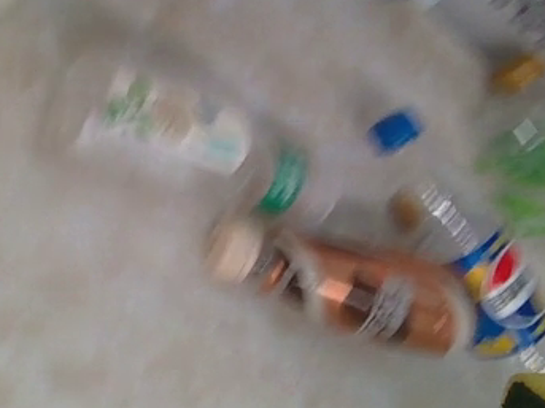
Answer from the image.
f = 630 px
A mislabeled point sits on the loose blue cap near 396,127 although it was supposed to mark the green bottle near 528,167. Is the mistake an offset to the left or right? left
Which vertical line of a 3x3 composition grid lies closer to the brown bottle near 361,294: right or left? right
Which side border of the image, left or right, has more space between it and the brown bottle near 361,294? left
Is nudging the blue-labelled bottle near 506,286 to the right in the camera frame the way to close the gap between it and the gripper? no
